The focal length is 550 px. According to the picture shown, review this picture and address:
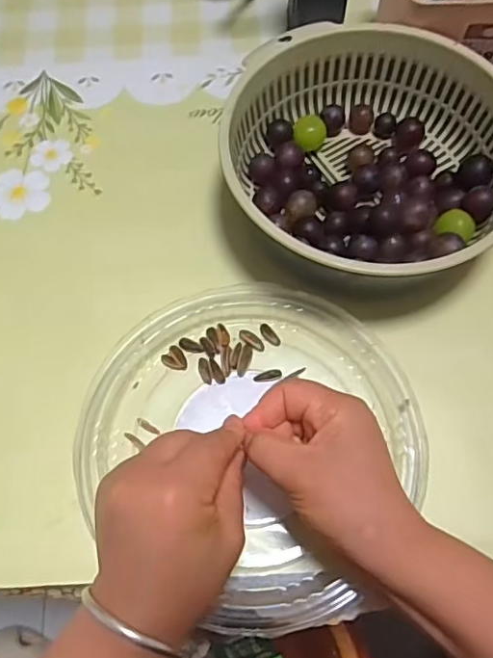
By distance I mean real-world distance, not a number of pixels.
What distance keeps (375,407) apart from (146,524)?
20.8cm

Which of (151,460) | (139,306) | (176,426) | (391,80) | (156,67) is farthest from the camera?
(156,67)

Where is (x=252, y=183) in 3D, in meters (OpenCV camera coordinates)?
(0.005, -0.122, 0.469)

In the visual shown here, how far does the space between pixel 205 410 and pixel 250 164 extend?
8.37 inches

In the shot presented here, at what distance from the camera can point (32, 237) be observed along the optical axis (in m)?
0.47

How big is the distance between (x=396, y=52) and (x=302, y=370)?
0.912 feet

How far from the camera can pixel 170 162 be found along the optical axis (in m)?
0.50

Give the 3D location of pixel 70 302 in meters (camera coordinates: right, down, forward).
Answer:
(-0.145, -0.022, 0.450)

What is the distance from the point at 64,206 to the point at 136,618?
351mm

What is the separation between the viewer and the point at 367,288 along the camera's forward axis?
1.438ft

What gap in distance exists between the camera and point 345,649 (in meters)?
0.53

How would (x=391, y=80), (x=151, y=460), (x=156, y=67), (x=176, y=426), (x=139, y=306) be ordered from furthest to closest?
(x=156, y=67) → (x=391, y=80) → (x=139, y=306) → (x=176, y=426) → (x=151, y=460)

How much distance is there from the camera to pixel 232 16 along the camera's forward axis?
0.58 metres

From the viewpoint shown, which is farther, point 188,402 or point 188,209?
point 188,209

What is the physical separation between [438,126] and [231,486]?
36.8cm

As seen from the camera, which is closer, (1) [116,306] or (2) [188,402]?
(2) [188,402]

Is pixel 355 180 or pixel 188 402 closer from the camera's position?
pixel 188 402

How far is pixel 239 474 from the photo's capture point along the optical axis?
12.22 inches

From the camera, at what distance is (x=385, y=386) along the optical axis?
0.40m

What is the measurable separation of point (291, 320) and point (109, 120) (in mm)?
266

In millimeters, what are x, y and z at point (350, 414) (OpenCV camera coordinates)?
(58, 48, 305)

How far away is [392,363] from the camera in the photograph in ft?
1.31

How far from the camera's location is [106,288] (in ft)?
1.48
